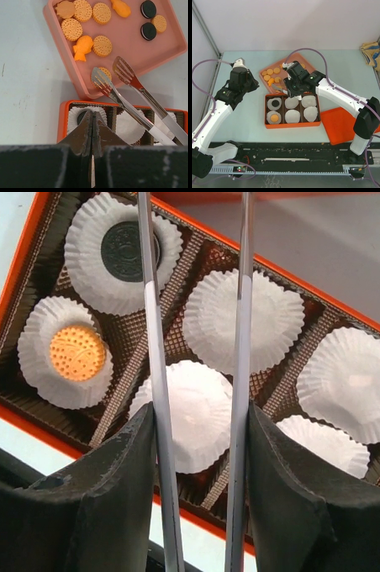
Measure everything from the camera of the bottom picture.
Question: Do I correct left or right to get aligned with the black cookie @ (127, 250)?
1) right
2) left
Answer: 2

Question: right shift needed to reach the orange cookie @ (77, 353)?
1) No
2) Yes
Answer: 1

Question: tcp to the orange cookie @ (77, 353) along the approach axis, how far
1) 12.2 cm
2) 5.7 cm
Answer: 1

